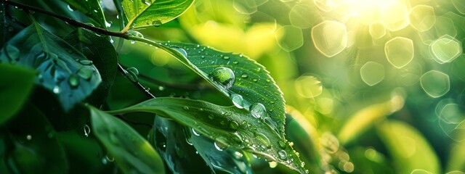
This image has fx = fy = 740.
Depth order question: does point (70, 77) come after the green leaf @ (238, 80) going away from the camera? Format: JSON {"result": false}
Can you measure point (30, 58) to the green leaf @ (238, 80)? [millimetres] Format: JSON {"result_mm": 106}
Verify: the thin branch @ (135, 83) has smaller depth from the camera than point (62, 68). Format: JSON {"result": false}
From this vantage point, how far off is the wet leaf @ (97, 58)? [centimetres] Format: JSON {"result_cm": 34.0}
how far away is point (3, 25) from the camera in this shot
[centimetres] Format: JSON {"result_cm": 32.3}
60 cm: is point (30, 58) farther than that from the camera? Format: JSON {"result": false}
